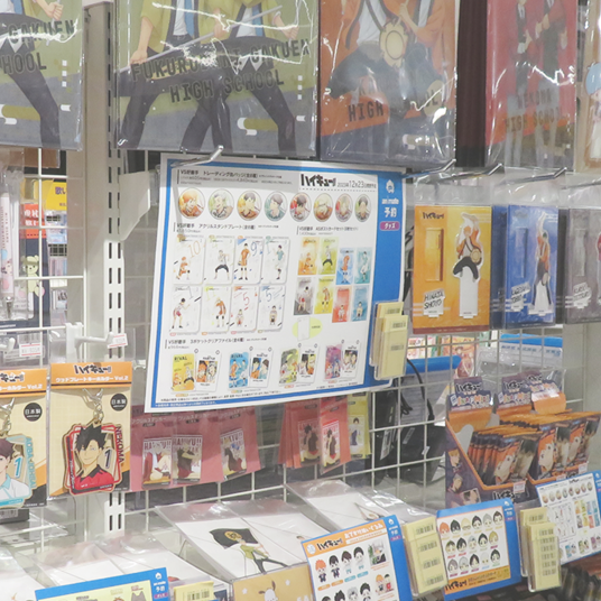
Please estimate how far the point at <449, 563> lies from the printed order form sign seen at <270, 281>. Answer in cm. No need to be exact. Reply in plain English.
Going straight from the point at <449, 563> to the printed order form sign seen at <270, 281> covers 32 centimeters.
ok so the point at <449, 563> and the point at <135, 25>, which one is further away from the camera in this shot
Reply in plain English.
Of the point at <449, 563> and the point at <135, 25>, the one sitting further away is the point at <449, 563>.
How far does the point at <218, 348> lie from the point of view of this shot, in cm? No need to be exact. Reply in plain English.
Seen from the camera, the point at <218, 348> lies at a depth of 120 centimeters.
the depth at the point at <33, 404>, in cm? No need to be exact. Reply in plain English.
The range from the camera to the point at <33, 404> is 112 centimeters.
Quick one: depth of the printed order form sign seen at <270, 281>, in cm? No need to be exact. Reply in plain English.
The printed order form sign seen at <270, 281> lies at roughly 123 centimeters from the camera.
